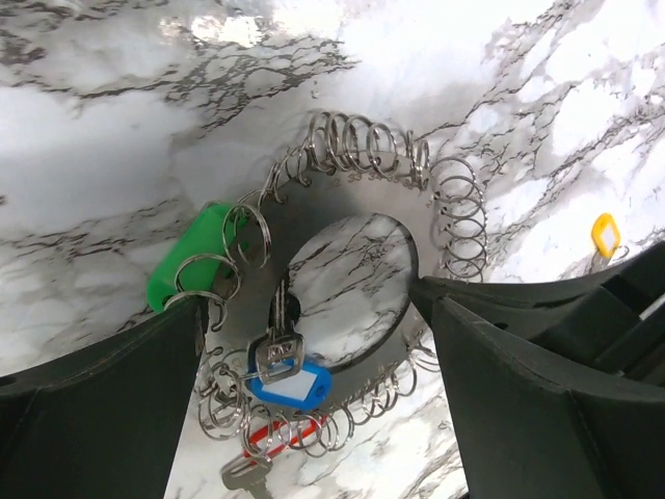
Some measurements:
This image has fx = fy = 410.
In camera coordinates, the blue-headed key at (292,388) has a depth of 0.189 m.
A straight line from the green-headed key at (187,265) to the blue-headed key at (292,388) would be 0.081 m long.
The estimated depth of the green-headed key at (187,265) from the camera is 0.144 m.
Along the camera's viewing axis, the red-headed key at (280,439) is 0.215 m out.
